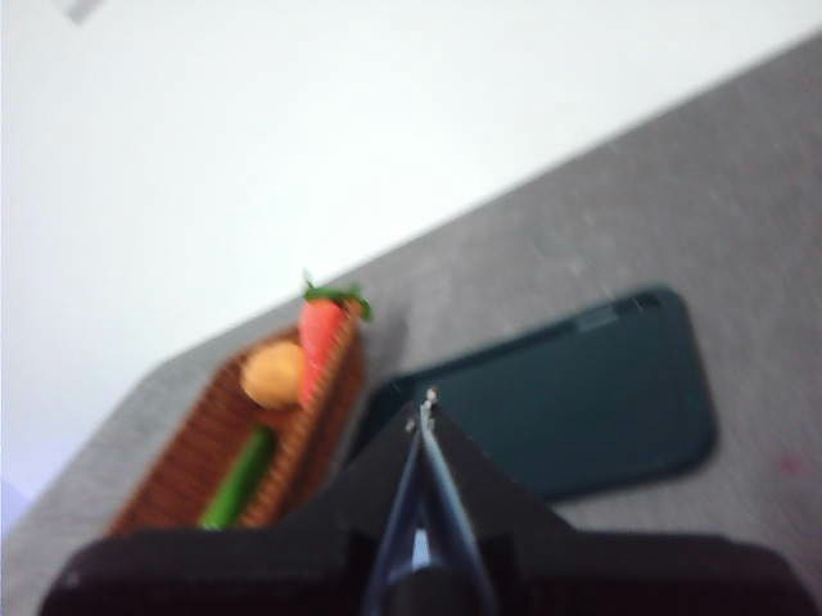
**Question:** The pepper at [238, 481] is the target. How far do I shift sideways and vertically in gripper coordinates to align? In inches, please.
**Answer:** Left 5.9 in, then down 9.1 in

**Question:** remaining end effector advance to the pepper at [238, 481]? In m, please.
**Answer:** 0.284 m

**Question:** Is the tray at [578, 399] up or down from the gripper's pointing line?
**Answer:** Down

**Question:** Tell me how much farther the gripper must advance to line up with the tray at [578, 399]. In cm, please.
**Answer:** 22.5 cm

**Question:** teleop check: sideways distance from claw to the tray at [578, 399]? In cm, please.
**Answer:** Right 10.2 cm

